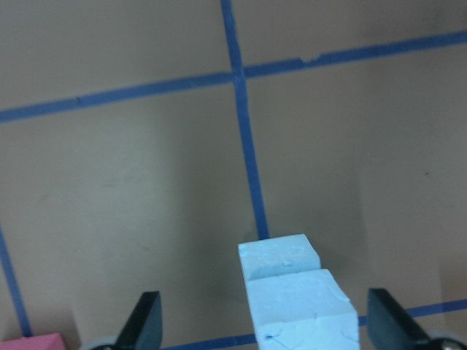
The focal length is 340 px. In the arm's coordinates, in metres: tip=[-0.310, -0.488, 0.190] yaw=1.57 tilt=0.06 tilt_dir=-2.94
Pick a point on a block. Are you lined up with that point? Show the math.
Block: at (289, 254)
Going straight down, the gripper lands at: (252, 231)
Error right in the picture ≈ 0.028 m
Error up in the picture ≈ -0.013 m
Picture right, in the arm's axes = (cos(yaw), sin(yaw)) = (cos(1.57), sin(1.57)) = (0.001, 1.000)
Picture up, in the arm's axes = (-sin(yaw), cos(yaw)) = (-1.000, 0.001)
Move = error right × picture right + error up × picture up = 0.028 × (0.001, 1.000) + (-0.013) × (-1.000, 0.001) = (0.013, 0.028) m
New position = tip + move = (-0.310, -0.488) + (0.013, 0.028) = (-0.297, -0.460) m
Distance to move = √(0.013² + 0.028²) = 0.031 m
Lined up (within 0.02 m)? 0.031 ≥ 0.02, so no
